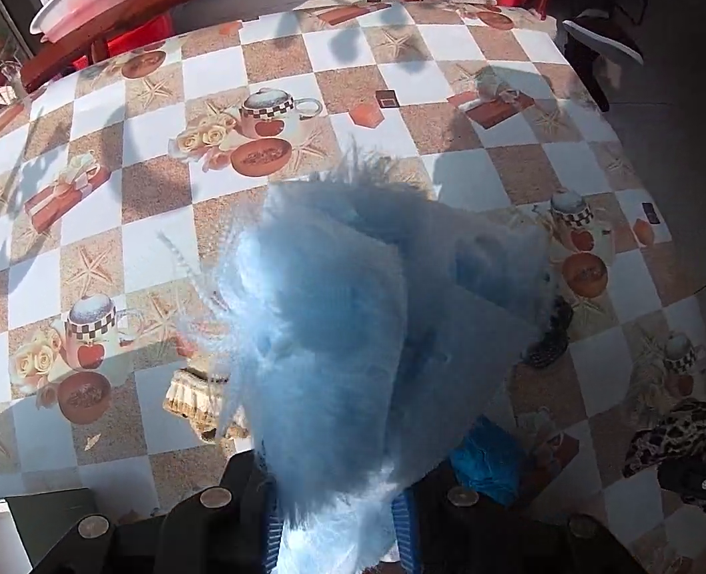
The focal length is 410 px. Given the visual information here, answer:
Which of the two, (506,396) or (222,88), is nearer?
(506,396)

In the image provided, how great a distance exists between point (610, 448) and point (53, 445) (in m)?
0.448

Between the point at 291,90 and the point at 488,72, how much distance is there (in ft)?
0.710

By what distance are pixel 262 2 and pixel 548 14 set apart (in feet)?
4.042

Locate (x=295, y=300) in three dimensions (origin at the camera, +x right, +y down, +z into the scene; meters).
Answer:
(-0.009, 0.002, 0.064)

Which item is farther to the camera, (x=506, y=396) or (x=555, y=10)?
(x=555, y=10)

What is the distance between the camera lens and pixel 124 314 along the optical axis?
0.922 feet

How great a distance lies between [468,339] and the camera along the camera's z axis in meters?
0.070

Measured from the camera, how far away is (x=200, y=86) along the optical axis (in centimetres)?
35.8

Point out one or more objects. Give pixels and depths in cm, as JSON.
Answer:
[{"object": "leopard-print scarf", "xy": [674, 434], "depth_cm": 14.6}, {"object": "table", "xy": [133, 127], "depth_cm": 34.0}, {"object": "teal cloth", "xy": [488, 458], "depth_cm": 20.4}, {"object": "fluffy light-blue scarf", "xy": [347, 328], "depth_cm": 6.4}]

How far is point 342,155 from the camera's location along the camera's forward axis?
339 millimetres

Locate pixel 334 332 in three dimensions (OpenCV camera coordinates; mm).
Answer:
(-3, 7, 64)

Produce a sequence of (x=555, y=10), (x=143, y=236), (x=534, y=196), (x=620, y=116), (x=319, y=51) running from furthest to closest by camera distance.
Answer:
(x=555, y=10), (x=620, y=116), (x=319, y=51), (x=534, y=196), (x=143, y=236)

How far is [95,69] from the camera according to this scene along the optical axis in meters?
0.360

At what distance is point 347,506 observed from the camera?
7.7cm

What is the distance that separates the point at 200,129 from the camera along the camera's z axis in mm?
342

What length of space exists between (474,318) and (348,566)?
81mm

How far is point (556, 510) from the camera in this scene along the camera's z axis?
0.251 meters
